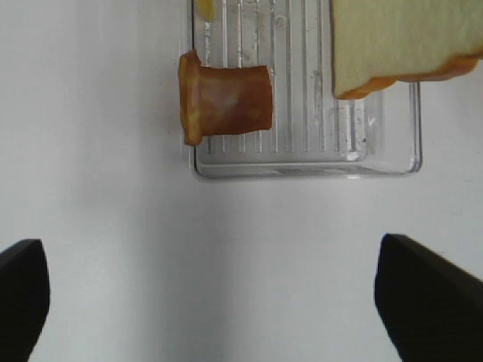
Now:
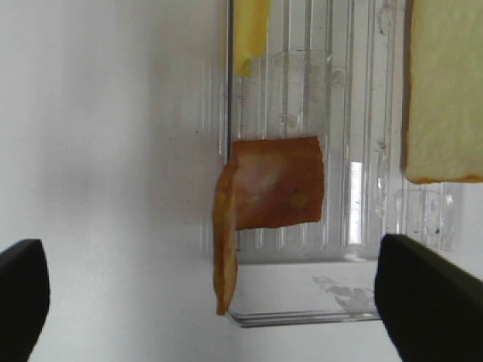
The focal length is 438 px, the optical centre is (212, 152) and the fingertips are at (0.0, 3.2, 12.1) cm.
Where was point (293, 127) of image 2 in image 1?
[248, 59]
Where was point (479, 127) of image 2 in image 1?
[375, 42]
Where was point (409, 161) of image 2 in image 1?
[336, 82]
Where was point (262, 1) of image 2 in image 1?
out of view
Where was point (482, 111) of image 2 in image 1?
[375, 30]
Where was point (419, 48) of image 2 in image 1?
out of view
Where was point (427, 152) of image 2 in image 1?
[346, 71]
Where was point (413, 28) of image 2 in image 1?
out of view
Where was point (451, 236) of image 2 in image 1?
[375, 143]
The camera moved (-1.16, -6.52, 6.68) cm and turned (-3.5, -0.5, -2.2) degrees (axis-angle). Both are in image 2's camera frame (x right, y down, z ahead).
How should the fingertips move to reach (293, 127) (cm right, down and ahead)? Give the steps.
In image 1: (248, 59)
Lens distortion: small
Without the rotation = (248, 59) rotated by (3.5, 0.5, 2.2) degrees = (257, 32)
Parallax in y = 32 - 127 = -95 px
Pixels from centre = 32 - 152 = -120 px
Depth = (focal length × move down - pixels from centre × move ahead) / parallax = (438 × (-6.52) - (-120) × 6.68) / (-95) = (-2855.76 - (-801.6)) / (-95) = -2054.16 / (-95) = 21.6 cm
Right of the camera = (x - centre x) × depth / focal length = (293 - 212) × 21.6 / 438 = 4.0 cm
Down from the camera = (y - centre y) × depth / focal length = (127 - 152) × 21.6 / 438 = -1.2 cm
Offset = (right, down, depth) - fingertips = (4.0, -1.2, 21.6) - (0.0, 3.2, 12.1) = (4.0, -4.4, 9.5) cm
Would the fingertips close on that exact spot? no
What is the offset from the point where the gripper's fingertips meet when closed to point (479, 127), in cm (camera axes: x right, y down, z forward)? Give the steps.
In image 1: (375, 42)
Lens distortion: small
Without the rotation = (375, 42) rotated by (3.5, 0.5, 2.2) degrees = (387, 19)
Parallax in y = 19 - 127 = -108 px
Pixels from centre = 19 - 152 = -133 px
Depth = (focal length × move down - pixels from centre × move ahead) / parallax = (438 × (-6.52) - (-133) × 6.68) / (-108) = (-2855.76 - (-888.44)) / (-108) = -1967.32 / (-108) = 18.2 cm
Right of the camera = (x - centre x) × depth / focal length = (479 - 212) × 18.2 / 438 = 11.1 cm
Down from the camera = (y - centre y) × depth / focal length = (127 - 152) × 18.2 / 438 = -1.0 cm
Offset = (right, down, depth) - fingertips = (11.1, -1.0, 18.2) - (0.0, 3.2, 12.1) = (11.1, -4.2, 6.1) cm
Would the fingertips close on that exact spot? no
